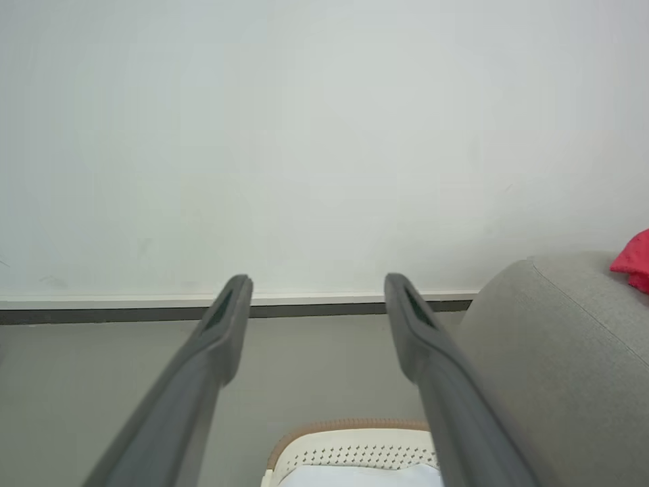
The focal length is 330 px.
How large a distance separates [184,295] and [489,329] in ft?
1.982

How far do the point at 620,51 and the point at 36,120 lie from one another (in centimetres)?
104.3

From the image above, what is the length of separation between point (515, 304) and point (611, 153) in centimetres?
52.5

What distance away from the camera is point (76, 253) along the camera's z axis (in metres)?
0.599

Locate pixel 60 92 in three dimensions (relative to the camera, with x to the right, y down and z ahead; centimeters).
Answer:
(-39.1, -22.5, 47.0)

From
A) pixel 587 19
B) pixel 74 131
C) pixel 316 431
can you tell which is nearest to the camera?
pixel 316 431

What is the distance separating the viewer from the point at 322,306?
81.3 cm

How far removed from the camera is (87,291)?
643 mm

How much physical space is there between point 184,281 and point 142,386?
0.215m

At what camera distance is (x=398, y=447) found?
0.472m

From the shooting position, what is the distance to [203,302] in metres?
0.712

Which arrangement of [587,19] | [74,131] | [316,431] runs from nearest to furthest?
1. [316,431]
2. [74,131]
3. [587,19]

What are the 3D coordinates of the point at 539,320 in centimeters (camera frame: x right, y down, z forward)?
(32.1, 11.6, 49.6)

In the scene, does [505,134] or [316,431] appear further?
[505,134]

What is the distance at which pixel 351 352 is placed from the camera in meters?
0.748

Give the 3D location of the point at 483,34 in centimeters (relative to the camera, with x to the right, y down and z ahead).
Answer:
(26.9, -35.4, 57.4)

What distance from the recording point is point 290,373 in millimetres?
671

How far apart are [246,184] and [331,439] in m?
0.443

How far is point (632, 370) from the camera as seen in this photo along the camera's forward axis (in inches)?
15.26

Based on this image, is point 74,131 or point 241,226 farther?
point 241,226

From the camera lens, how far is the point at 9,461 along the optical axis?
1.435ft

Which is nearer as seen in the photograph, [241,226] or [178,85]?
[178,85]

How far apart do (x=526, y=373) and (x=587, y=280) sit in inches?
6.51
